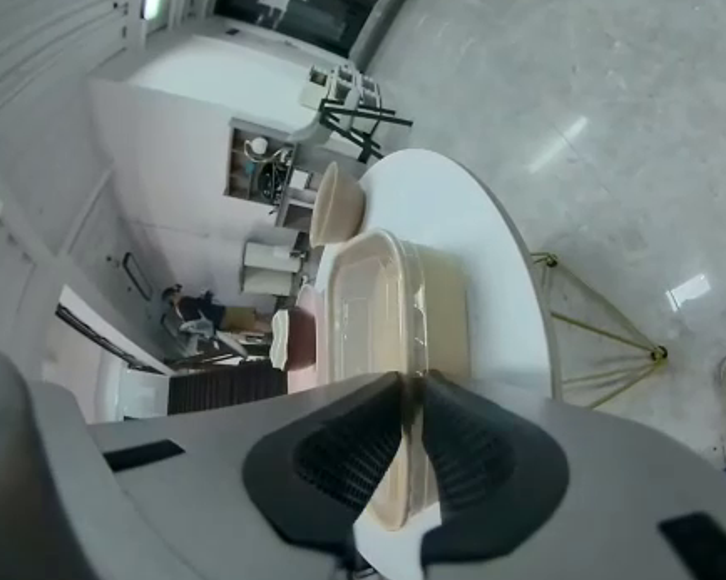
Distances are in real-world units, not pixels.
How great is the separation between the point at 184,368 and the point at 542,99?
7.16 m

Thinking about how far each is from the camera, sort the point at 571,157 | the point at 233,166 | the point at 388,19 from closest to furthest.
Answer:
the point at 571,157, the point at 233,166, the point at 388,19

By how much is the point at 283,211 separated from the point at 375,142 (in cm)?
126.9

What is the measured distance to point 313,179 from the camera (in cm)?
232.0

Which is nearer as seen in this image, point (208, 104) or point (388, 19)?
point (208, 104)

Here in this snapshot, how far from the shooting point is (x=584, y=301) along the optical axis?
58.1 cm

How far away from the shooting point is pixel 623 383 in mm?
457

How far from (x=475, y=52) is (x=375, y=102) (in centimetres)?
175.3

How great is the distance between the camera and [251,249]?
3.46 metres

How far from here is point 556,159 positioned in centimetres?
65.9

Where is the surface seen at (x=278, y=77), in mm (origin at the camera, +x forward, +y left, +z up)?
(2481, 1169, 2556)

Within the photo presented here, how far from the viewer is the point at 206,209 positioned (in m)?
3.21

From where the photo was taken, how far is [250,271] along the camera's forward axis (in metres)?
4.18

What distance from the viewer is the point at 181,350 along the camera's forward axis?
17.566ft

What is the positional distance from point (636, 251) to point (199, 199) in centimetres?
402.8

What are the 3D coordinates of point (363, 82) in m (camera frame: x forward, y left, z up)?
(2.674, 0.090, 2.689)

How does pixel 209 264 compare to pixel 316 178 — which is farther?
pixel 209 264
